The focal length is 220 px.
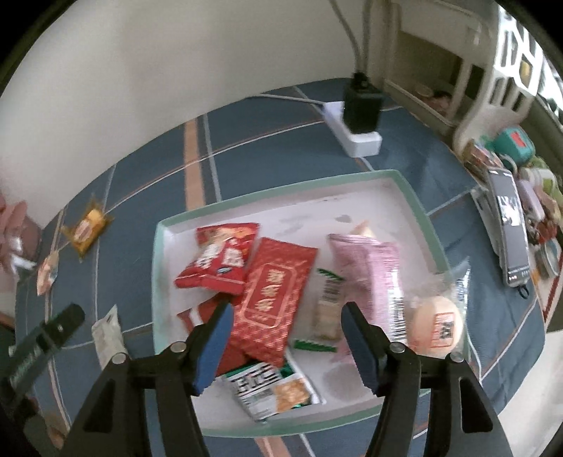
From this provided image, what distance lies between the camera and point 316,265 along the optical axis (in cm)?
21.7

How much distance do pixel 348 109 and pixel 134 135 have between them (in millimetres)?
428

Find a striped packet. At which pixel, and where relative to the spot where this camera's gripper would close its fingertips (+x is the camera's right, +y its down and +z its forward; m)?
[271,390], offset (-0.012, 0.080, 0.020)

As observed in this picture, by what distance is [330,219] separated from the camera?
23.7 cm

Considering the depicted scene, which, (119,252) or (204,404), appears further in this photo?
(119,252)

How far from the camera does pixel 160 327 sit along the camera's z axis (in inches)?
7.41

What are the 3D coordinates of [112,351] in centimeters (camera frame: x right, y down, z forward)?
(-21.0, 12.5, 17.8)

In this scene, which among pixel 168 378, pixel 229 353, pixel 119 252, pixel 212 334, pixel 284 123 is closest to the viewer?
pixel 168 378

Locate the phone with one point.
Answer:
(510, 225)

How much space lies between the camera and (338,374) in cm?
17.2

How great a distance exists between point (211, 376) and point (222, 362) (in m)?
0.11

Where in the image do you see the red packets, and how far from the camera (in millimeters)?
[271,292], 186 millimeters

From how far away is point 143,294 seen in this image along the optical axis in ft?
0.74

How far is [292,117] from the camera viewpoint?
0.33 m

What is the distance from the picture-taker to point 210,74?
1.003 ft

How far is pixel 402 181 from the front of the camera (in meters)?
0.22

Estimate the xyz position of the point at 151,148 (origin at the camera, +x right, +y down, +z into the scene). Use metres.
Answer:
(-0.276, -0.205, 0.352)

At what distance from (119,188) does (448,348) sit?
1.732 ft

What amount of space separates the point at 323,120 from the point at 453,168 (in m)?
0.24
